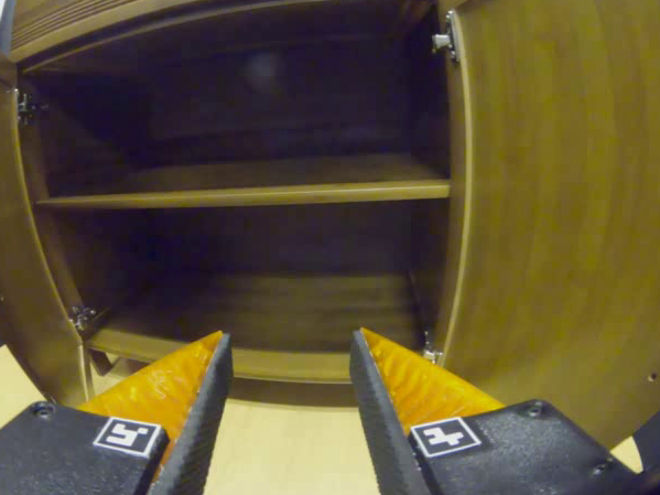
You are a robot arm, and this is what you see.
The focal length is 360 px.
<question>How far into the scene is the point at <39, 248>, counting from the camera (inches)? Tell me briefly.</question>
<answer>Looks like 15.5 inches.</answer>
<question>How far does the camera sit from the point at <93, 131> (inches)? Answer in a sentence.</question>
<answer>That's 19.0 inches.</answer>
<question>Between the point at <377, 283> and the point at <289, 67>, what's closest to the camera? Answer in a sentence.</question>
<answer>That's the point at <289, 67>.</answer>
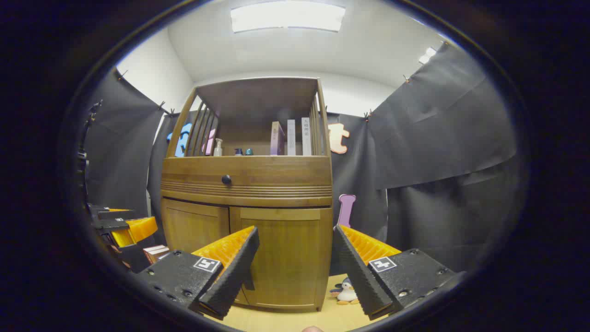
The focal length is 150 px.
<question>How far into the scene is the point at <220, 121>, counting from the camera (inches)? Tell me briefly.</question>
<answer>Looks like 31.7 inches.</answer>
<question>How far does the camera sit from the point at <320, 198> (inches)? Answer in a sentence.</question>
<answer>That's 14.5 inches.</answer>
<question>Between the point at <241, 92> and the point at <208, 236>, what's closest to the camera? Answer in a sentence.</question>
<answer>That's the point at <208, 236>.</answer>
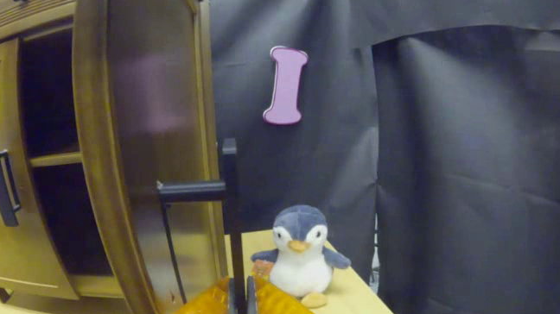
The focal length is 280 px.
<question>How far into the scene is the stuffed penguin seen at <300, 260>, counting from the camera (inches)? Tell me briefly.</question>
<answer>Looks like 18.9 inches.</answer>
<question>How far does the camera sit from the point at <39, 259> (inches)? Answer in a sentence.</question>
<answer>That's 12.1 inches.</answer>
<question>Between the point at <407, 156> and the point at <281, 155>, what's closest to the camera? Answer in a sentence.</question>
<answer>That's the point at <407, 156>.</answer>
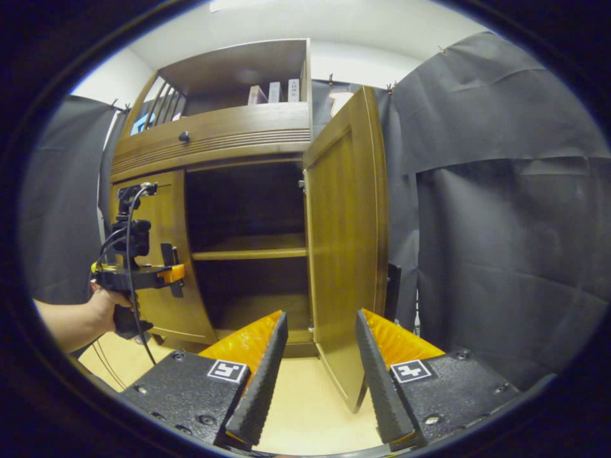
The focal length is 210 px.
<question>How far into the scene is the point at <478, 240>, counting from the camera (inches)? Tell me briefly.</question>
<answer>Looks like 19.9 inches.</answer>
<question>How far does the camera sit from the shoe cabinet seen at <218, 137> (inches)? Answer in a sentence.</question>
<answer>That's 14.7 inches.</answer>
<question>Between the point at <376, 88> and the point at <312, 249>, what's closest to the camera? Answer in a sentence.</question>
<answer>That's the point at <312, 249>.</answer>
